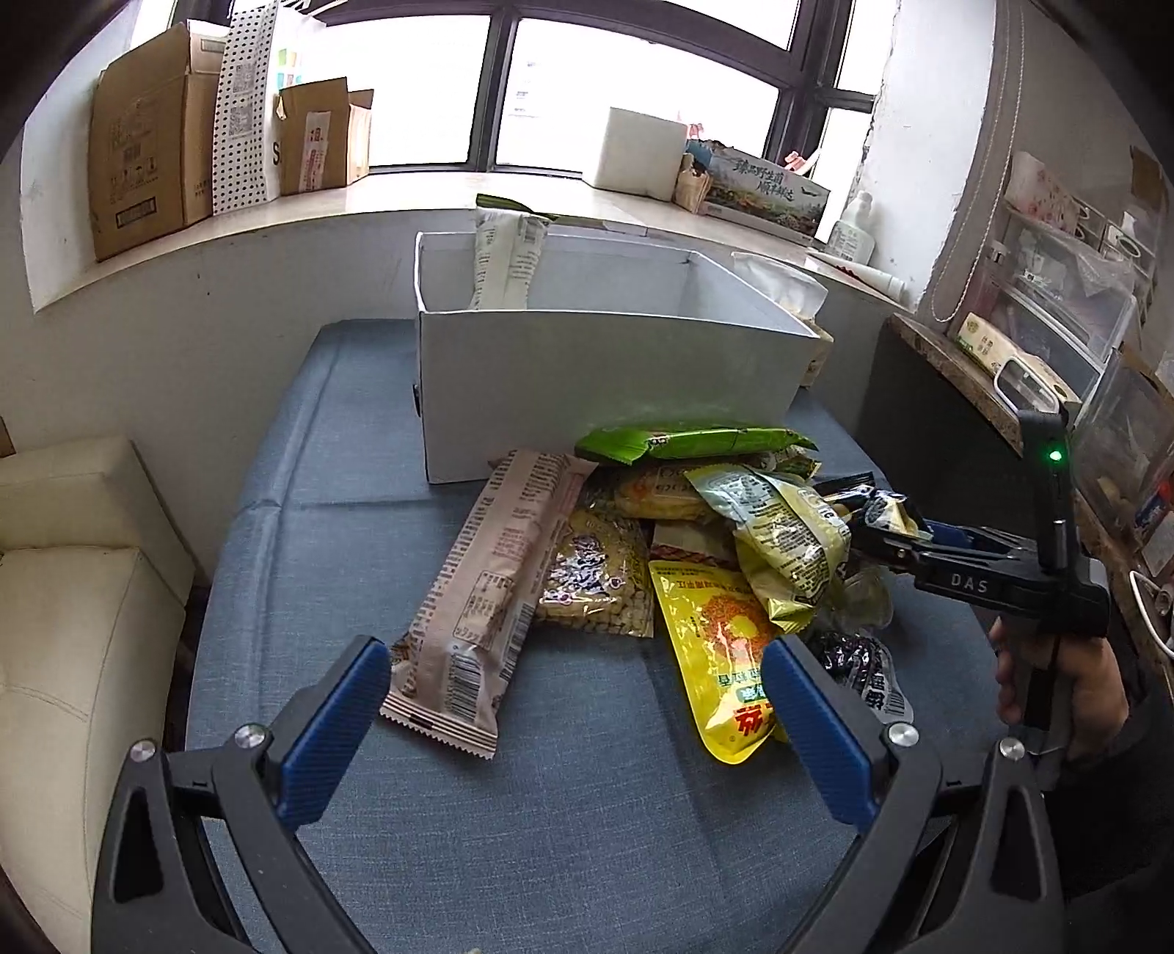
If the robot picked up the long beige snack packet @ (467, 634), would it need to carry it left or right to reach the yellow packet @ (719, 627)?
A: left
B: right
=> B
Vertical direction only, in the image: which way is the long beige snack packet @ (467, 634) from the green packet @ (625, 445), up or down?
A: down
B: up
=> A
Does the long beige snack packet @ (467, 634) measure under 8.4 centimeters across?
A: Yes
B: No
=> A
